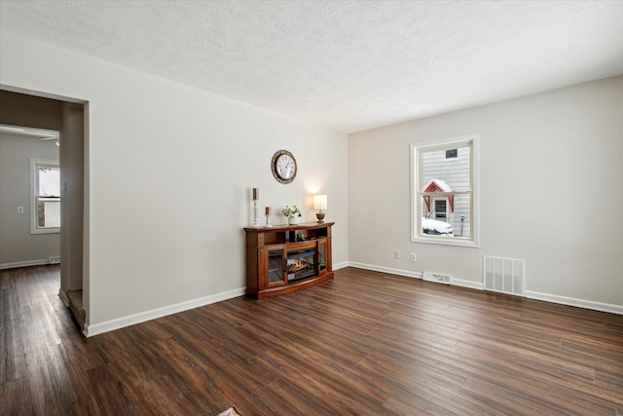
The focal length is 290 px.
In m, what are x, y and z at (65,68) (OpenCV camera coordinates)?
(-2.22, -1.26, 2.62)

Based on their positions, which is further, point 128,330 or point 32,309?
point 32,309

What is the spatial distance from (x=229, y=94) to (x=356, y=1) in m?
2.21

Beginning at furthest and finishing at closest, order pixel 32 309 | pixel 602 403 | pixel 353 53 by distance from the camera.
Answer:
pixel 32 309, pixel 353 53, pixel 602 403

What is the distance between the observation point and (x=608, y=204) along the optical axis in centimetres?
327

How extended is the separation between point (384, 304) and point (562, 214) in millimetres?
2434

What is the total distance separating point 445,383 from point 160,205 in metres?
3.13

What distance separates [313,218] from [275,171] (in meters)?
1.22

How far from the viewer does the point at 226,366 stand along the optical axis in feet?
7.24

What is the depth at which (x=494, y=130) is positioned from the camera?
4035mm

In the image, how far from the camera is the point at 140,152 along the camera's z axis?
308 cm

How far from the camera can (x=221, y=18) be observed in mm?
2191

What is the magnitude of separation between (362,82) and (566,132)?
2562mm

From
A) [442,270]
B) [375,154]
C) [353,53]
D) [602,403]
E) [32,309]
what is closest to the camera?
[602,403]

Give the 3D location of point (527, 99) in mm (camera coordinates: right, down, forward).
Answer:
(2812, -1409, 3783)

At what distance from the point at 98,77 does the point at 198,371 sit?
9.30 feet

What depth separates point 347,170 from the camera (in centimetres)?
579

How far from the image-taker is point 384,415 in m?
1.68

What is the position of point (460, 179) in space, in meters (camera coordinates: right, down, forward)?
(2.29, -0.43, 4.45)

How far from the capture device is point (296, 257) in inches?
168

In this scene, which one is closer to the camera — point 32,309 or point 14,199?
point 32,309

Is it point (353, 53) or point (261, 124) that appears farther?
point (261, 124)

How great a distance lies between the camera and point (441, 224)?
15.3 ft
